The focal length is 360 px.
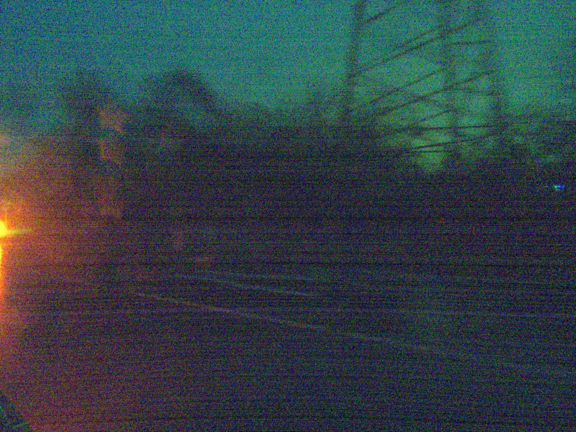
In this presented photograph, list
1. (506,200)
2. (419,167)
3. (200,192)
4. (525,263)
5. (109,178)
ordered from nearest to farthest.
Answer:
(525,263) → (506,200) → (200,192) → (109,178) → (419,167)

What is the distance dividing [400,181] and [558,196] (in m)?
14.6

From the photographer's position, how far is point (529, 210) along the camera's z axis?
12.1 metres

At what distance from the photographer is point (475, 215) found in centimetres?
1288

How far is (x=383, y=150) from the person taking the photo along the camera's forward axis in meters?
22.6

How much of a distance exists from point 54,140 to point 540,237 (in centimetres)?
4793

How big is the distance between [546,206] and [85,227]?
95.0 feet

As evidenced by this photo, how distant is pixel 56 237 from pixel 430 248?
28169 millimetres

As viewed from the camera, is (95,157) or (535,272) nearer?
(535,272)

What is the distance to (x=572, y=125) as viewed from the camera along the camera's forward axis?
47.1 ft

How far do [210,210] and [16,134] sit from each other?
45.2 m

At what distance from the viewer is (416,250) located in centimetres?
1252

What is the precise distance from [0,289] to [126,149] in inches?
929

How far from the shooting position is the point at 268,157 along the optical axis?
19.9m

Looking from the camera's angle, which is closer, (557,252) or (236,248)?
(557,252)

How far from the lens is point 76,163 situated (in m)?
28.7

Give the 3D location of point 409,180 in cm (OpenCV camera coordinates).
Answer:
(907, -263, 2726)

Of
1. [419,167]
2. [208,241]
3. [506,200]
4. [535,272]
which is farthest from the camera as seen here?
[419,167]

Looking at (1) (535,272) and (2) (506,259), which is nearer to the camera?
(1) (535,272)

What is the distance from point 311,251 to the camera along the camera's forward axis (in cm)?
1376

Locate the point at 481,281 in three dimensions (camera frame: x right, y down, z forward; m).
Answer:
(4.47, 1.48, 8.49)

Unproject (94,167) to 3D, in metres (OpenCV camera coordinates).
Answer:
(-14.68, -3.60, 26.78)

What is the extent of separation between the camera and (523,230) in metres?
11.6
